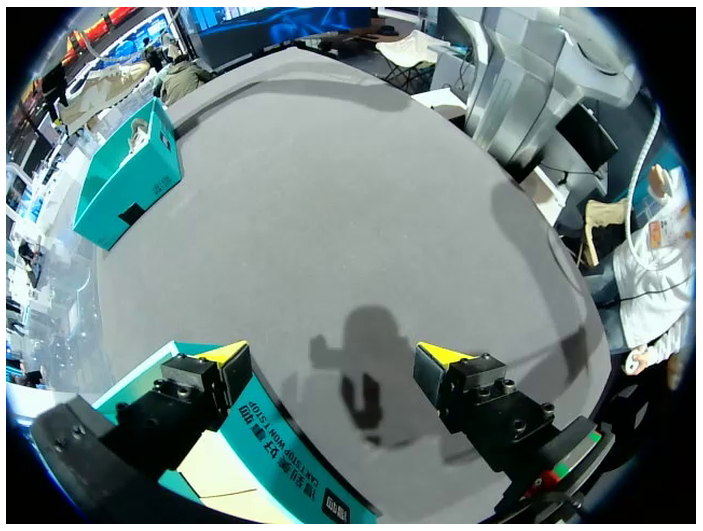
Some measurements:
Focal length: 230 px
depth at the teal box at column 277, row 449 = 181 mm
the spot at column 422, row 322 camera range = 295 mm
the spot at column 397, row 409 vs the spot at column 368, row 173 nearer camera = the spot at column 397, row 409
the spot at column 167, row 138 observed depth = 387 mm
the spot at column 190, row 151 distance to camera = 435 mm
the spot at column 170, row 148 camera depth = 390 mm
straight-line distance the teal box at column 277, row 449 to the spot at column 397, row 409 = 164 mm
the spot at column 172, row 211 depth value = 374 mm
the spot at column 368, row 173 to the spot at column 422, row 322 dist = 262 mm
